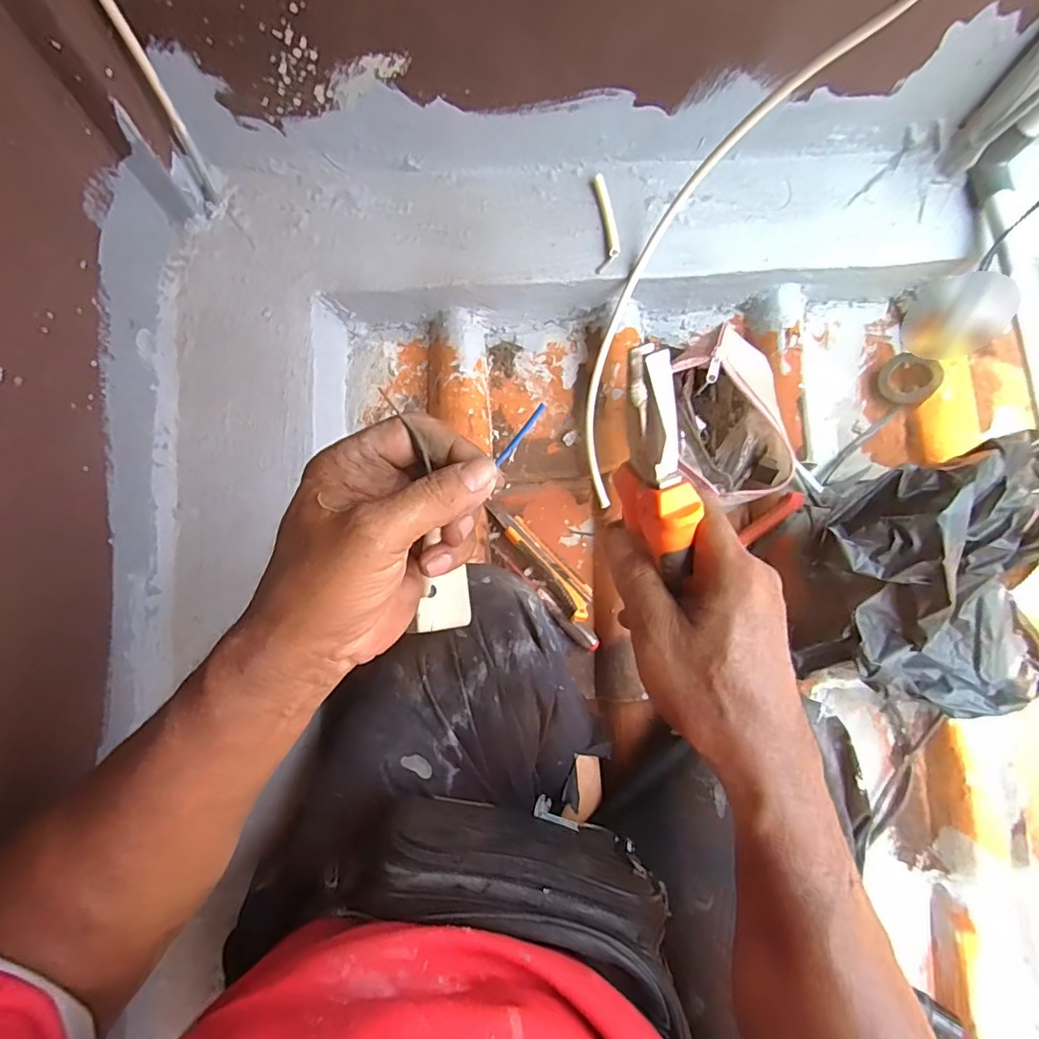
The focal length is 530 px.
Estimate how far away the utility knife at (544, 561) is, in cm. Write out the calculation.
Edges: (489, 502), (587, 619)
True span across the view ~ 17.1 cm
Apparent span = sqrt((587 - 489)**2 + (619 - 502)**2) = 153 px
Distance from the camera = focal length * true span / apparent span = 530 * 17.1 / 153 = 59.2 cm
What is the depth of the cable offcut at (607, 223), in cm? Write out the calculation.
Edges: (597, 172), (604, 272)
True span across the view ~ 10.4 cm
Apparent span = sqrt((604 - 597)**2 + (272 - 172)**2) = 100 px
Distance from the camera = focal length * true span / apparent span = 530 * 10.4 / 100 = 55.1 cm
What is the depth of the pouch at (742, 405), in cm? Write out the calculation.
Edges: (705, 334), (750, 503)
True span across the view ~ 18.3 cm
Apparent span = sqrt((750 - 705)**2 + (503 - 334)**2) = 175 px
Distance from the camera = focal length * true span / apparent span = 530 * 18.3 / 175 = 55.4 cm
